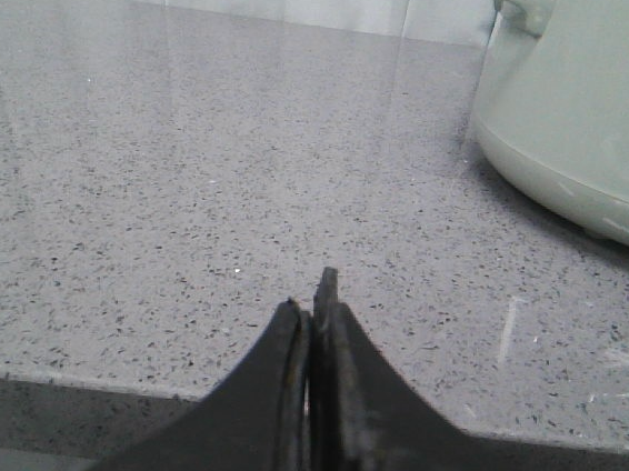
1. For the point at (12,294) and the pot at (587,120), whose distance to the camera is larger?
[A] the pot at (587,120)
[B] the point at (12,294)
[A] the pot at (587,120)
2. What is the distance between the camera and the point at (126,236)?
[A] 12.3 centimeters
[B] 25.9 centimeters
[C] 5.8 centimeters
[D] 2.8 centimeters
[B] 25.9 centimeters
3. What depth would a depth sensor at the camera report for the point at (262,299)?
[A] 22.9 centimeters
[B] 46.0 centimeters
[A] 22.9 centimeters
4. What is the depth value of the point at (452,257)?
[A] 13.6 centimeters
[B] 27.2 centimeters
[B] 27.2 centimeters
